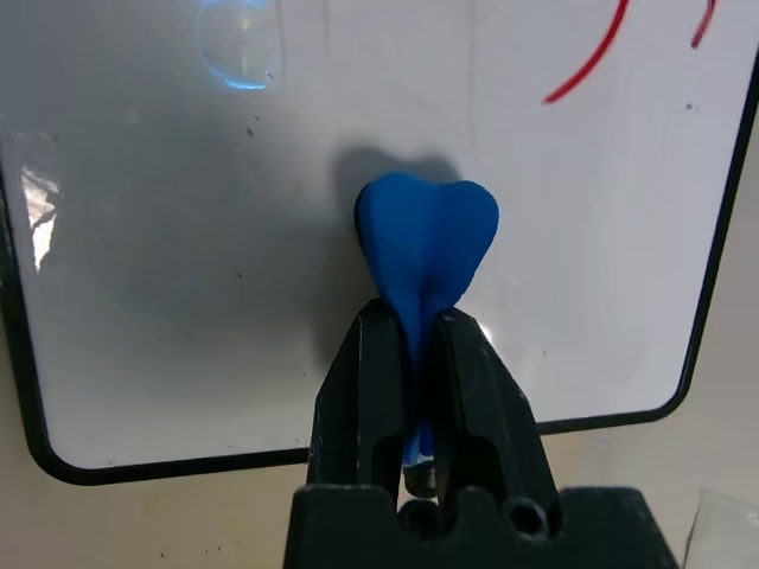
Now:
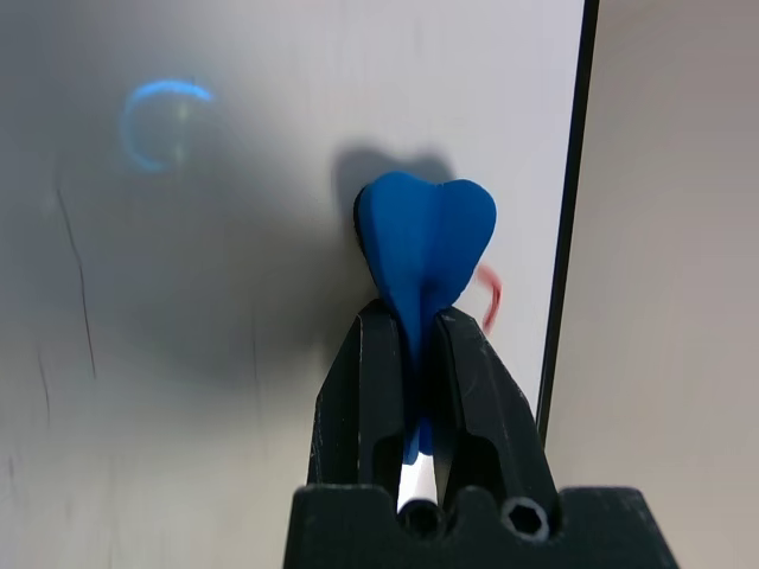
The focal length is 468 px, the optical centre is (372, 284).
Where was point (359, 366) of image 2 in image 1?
on the gripper
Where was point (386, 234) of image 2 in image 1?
moved
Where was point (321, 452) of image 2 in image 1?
on the gripper
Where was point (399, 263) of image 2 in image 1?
moved
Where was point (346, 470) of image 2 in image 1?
on the gripper
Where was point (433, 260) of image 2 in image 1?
moved
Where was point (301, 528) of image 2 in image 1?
on the gripper
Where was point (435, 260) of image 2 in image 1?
moved
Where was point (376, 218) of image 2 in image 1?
moved
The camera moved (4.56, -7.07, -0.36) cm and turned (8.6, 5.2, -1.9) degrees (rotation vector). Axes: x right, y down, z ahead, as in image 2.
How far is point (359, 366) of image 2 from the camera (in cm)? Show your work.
In image 1: it moves with the camera, so can't triangulate
Depth ~ 9.3 cm
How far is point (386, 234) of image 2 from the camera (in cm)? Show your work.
In image 1: it moved, so can't triangulate
Depth ~ 11.7 cm
